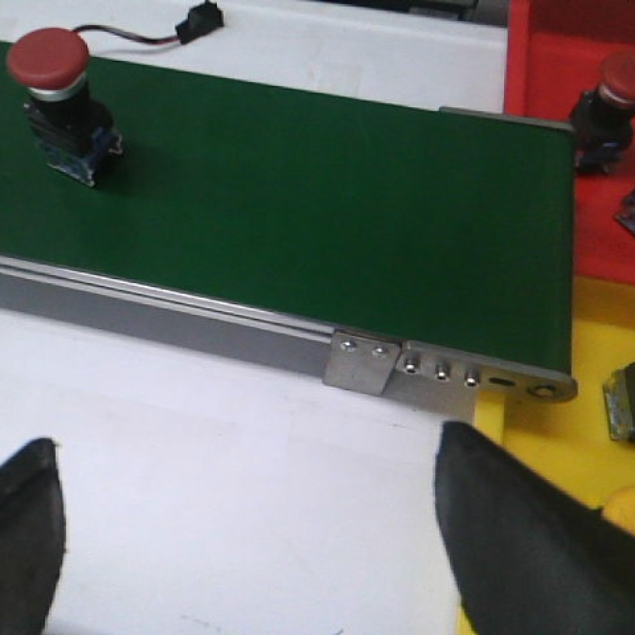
- hand lined up w/ the red button located at [48, 58] to within 5 cm?
- no
- What's the distance from my viewpoint to the red button located at [48, 58]?
- I'd estimate 29.8 cm.
